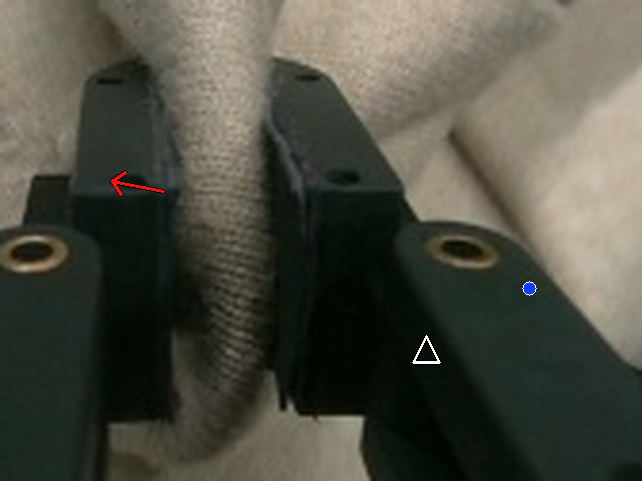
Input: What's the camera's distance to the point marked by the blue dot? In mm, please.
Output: Around 79mm.
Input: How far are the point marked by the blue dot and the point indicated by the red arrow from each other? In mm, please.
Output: Best guess: 41mm.
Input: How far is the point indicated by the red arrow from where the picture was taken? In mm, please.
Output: Estimated at 83mm.
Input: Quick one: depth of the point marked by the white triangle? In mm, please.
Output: Close to 75mm.
